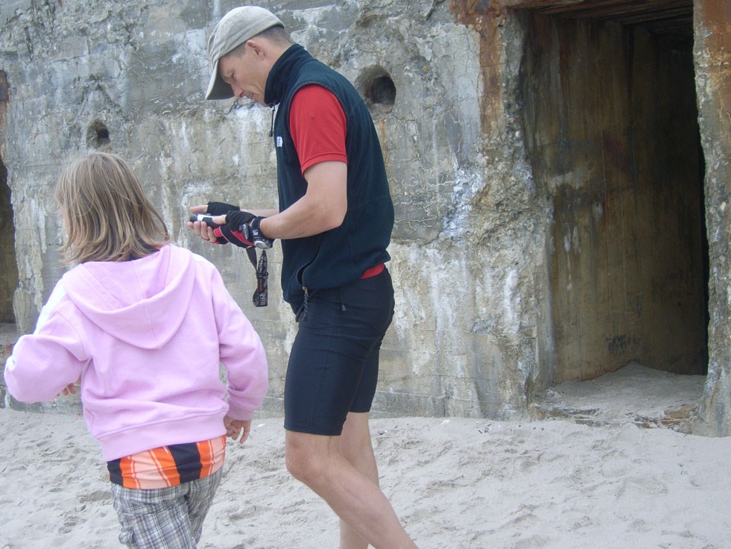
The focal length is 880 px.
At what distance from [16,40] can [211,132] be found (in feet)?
6.71

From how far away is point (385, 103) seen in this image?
452 cm

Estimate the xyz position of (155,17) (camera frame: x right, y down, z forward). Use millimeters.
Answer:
(-1273, -1556, 5342)

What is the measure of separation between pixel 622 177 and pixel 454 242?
1.12 meters

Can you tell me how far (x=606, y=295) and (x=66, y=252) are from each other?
306 centimetres

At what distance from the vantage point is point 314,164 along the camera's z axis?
239 cm

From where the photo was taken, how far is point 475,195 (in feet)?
13.7

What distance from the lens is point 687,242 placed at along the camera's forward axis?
17.7 ft

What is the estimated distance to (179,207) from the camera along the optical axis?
5.38 m

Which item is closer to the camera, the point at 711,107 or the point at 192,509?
the point at 192,509

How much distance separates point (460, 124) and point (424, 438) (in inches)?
59.3

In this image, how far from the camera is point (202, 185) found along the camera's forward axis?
5230 millimetres

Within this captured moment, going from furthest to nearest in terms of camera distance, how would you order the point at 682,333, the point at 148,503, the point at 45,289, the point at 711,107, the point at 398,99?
the point at 45,289 → the point at 682,333 → the point at 398,99 → the point at 711,107 → the point at 148,503

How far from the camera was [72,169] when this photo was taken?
240cm

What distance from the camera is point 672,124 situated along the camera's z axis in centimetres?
519

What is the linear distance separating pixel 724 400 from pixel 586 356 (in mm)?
942

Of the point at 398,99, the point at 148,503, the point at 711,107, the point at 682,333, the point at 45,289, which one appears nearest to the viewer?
the point at 148,503

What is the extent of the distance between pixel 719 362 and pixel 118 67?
3.97 metres

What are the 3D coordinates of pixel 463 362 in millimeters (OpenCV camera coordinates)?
(480, 431, 4315)

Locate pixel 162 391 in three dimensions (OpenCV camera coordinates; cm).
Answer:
(-53, 31, 232)

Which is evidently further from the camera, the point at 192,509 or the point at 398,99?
the point at 398,99

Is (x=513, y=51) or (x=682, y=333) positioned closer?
(x=513, y=51)

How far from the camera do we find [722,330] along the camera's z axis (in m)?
3.64
